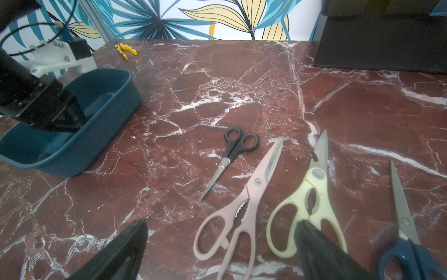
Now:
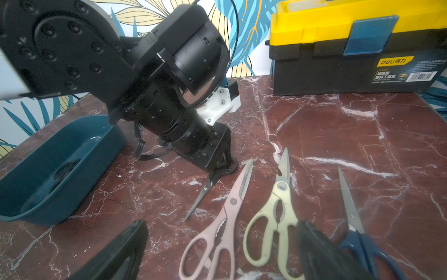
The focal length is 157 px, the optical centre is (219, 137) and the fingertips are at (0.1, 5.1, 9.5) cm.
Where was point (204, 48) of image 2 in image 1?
out of view
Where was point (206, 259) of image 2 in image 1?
[224, 239]
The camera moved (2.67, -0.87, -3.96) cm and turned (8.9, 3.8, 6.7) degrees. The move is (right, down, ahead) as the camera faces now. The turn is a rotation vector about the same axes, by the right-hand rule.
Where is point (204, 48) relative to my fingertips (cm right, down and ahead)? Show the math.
In image 1: out of view, so can't triangulate
Depth by eye ≈ 15.7 cm
Right of the camera ≈ -1.6 cm
Down from the camera ≈ -8.3 cm
Offset = (right, down, depth) - fingertips = (-1.6, -8.3, 15.7) - (0.1, 5.1, 9.5) = (-1.7, -13.4, 6.2) cm
Between the fingers? no
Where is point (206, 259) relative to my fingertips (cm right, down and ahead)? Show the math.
In image 1: (224, 239)
Lens distortion: small
Corrected for the turn = (224, 239) rotated by (-8.9, -3.8, -6.7) degrees = (228, 277)
Shift in x = 228 - 206 = 22 px
Pixels from centre = 228 - 219 = 9 px
Depth = (focal length · move right - pixels from centre · move ahead) / shift = (157 · 2.67 - 9 · (-3.96)) / 22 = (419.19 - (-35.64)) / 22 = 454.83 / 22 = 20.7 cm
Right of the camera ≈ -1.7 cm
Down from the camera ≈ 14.9 cm
Offset = (right, down, depth) - fingertips = (-1.7, 14.9, 20.7) - (0.1, 5.1, 9.5) = (-1.8, 9.8, 11.2) cm
Between the fingers? no
